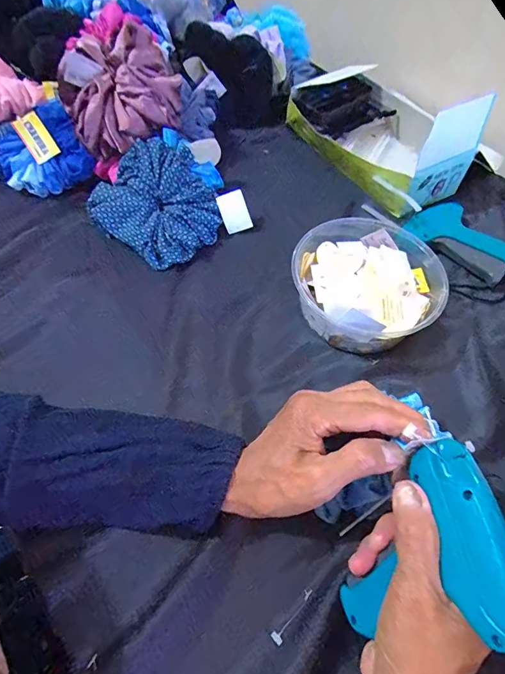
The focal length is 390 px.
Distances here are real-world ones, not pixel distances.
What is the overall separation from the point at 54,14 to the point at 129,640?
2.545 feet

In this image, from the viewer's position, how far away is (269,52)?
0.553 meters

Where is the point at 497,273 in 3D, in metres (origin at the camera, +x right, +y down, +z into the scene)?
(0.274, -0.071, 0.431)

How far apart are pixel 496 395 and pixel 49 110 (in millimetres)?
586

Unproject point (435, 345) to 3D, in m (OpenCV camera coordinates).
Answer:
(0.184, 0.008, 0.391)

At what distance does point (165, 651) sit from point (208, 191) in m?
0.425

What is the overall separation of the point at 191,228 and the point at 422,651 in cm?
39.8

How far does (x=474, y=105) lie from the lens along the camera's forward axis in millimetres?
425

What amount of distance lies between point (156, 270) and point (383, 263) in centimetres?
23.9

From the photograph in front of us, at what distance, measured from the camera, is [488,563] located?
0.663 ft

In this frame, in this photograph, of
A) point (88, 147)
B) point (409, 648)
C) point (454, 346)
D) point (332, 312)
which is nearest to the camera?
point (409, 648)

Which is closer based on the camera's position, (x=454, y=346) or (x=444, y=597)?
(x=444, y=597)

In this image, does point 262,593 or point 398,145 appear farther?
point 398,145

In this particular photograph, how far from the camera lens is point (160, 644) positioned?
0.845 feet

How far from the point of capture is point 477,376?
0.379 metres

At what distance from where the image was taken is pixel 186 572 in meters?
0.278

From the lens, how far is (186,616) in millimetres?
266

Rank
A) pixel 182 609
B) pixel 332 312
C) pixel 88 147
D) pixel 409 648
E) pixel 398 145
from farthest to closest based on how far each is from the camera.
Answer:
1. pixel 398 145
2. pixel 88 147
3. pixel 332 312
4. pixel 182 609
5. pixel 409 648

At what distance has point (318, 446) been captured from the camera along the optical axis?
25.1 cm

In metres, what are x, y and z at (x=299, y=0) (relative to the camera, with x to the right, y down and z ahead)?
(0.123, -0.869, 1.010)

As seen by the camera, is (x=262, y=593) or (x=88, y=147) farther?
(x=88, y=147)

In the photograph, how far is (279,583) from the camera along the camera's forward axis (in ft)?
0.906

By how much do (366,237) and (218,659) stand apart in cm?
37.9
